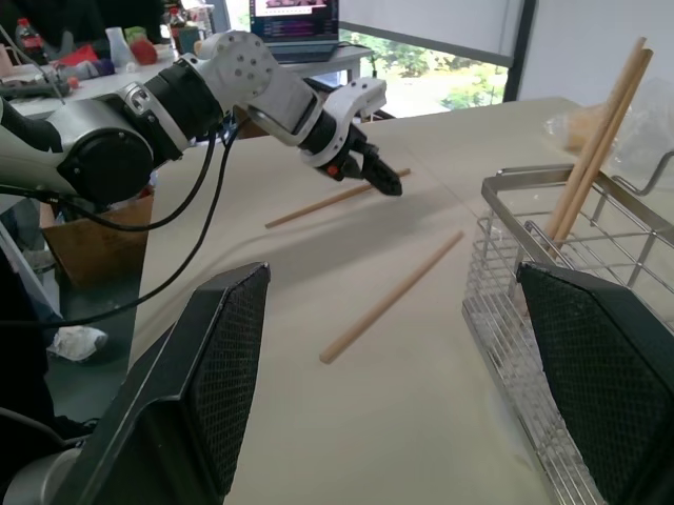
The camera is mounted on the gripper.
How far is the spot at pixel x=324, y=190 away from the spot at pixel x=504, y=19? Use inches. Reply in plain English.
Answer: In the real scene, the spot at pixel x=324, y=190 and the spot at pixel x=504, y=19 are separated by 31.1 in, point to point.
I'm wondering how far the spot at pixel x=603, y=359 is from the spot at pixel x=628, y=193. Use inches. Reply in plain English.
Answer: The vector from the spot at pixel x=628, y=193 to the spot at pixel x=603, y=359 has a length of 9.5 in.
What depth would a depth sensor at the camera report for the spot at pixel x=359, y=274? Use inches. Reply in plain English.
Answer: From the lens, the spot at pixel x=359, y=274 is about 16.9 in away.
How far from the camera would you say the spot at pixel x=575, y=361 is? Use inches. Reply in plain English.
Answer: Seen from the camera, the spot at pixel x=575, y=361 lies at a depth of 3.0 in.
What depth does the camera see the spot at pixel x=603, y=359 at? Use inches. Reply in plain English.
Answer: From the viewpoint of this photo, the spot at pixel x=603, y=359 is 2.7 in away.
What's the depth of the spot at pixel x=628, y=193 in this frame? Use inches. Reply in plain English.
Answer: The camera sees the spot at pixel x=628, y=193 at a depth of 10.1 in.
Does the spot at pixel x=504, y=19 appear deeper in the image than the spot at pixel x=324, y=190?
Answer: Yes.
